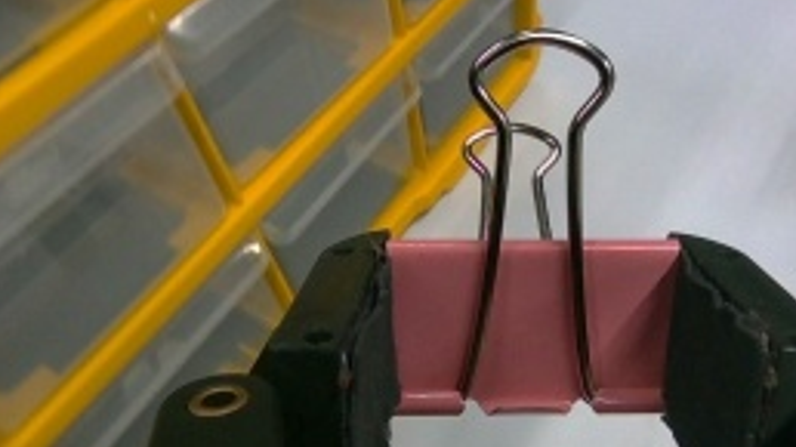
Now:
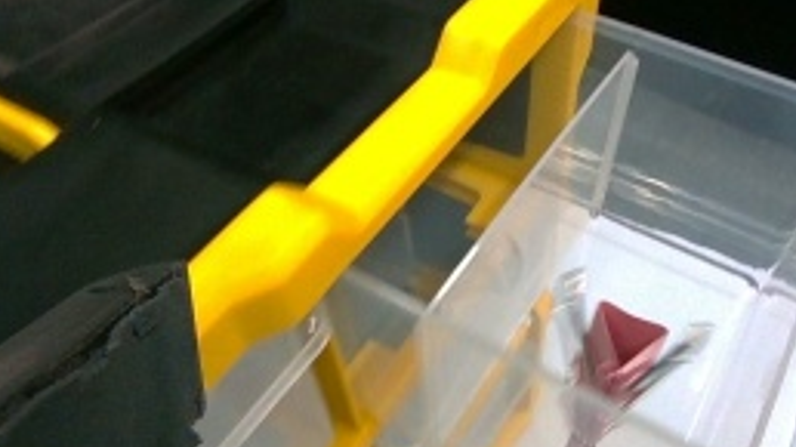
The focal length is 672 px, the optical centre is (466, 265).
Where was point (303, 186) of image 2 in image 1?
out of view
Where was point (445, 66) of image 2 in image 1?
out of view
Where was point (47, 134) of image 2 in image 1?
out of view
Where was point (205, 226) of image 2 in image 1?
out of view
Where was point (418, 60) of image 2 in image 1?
out of view
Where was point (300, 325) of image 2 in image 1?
out of view
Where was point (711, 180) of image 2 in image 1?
out of view
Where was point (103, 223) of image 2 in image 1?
out of view
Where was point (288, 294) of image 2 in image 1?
out of view
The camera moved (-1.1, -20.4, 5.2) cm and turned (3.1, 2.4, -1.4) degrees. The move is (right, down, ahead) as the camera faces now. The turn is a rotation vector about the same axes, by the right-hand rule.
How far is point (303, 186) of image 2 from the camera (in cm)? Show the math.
Same point in image 1: out of view, so can't triangulate
Estimated depth ≈ 13.8 cm
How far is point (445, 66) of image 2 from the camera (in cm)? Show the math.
Same point in image 1: out of view, so can't triangulate
Estimated depth ≈ 16.6 cm
